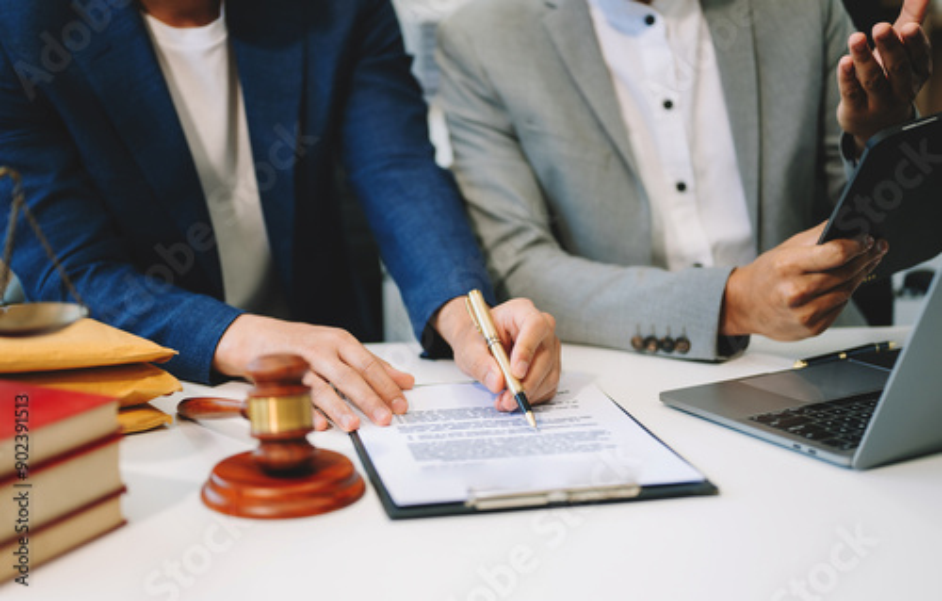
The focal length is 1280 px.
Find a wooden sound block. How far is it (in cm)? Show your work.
Position in the image: (283, 490)
Edges: (202, 494), (364, 485)
Apparent span = sqrt((364 - 202)**2 + (494 - 485)**2) = 162 px
True span ~ 10.4 cm
Distance from the camera = focal length * true span / apparent span = 1280 * 10.4 / 162 = 82.2 cm
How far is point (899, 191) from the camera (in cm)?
104.7
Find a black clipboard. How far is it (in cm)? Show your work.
Position in the image: (535, 496)
Edges: (377, 492), (716, 488)
Apparent span = sqrt((716 - 377)**2 + (492 - 488)**2) = 339 px
True span ~ 21.7 cm
Distance from the camera = focal length * true span / apparent span = 1280 * 21.7 / 339 = 81.9 cm
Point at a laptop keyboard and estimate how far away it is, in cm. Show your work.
Position in the image: (826, 421)
Edges: (750, 419), (873, 413)
Apparent span = sqrt((873 - 750)**2 + (419 - 413)**2) = 123 px
True span ~ 9.1 cm
Distance from the camera = focal length * true span / apparent span = 1280 * 9.1 / 123 = 94.7 cm
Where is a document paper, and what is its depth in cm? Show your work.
Position in the image: (509, 447)
Edges: (362, 443), (701, 477)
Apparent span = sqrt((701 - 362)**2 + (477 - 443)**2) = 341 px
True span ~ 24.0 cm
Distance from the camera = focal length * true span / apparent span = 1280 * 24.0 / 341 = 90.1 cm
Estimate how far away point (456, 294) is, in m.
1.196
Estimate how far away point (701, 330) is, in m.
1.192
